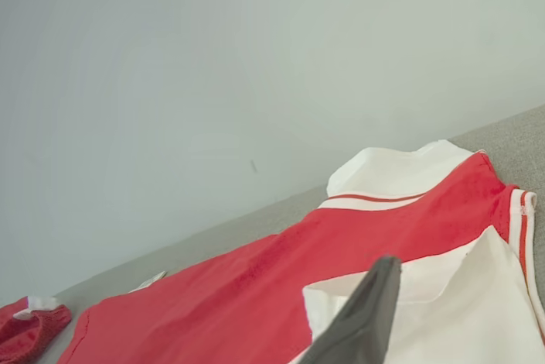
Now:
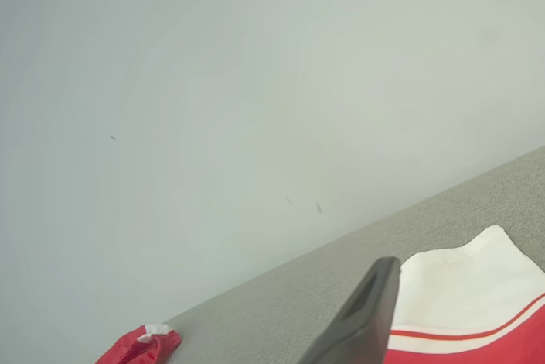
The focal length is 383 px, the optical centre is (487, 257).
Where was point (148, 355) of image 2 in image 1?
[28, 336]
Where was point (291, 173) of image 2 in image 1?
[217, 120]
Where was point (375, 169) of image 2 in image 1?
[322, 124]
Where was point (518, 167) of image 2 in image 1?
[496, 134]
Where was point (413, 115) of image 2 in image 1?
[371, 61]
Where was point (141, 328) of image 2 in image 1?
[23, 301]
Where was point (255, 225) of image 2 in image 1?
[173, 181]
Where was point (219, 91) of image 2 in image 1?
[123, 8]
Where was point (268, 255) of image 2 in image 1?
[190, 217]
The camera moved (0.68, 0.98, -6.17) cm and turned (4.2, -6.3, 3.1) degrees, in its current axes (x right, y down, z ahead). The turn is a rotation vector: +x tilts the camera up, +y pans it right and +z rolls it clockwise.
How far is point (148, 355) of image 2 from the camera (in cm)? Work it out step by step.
Same point in image 1: (28, 336)
Lens distortion: too large to triangulate
Depth by eye ≈ 44.3 cm
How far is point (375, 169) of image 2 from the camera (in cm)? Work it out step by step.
Same point in image 1: (322, 124)
Lens distortion: small
Without the rotation = (322, 124) rotated by (-4.2, 6.3, -3.1) degrees = (367, 167)
Parallax in x = 367 - 375 = -8 px, too small to triangulate
Depth by eye ≈ 55.7 cm
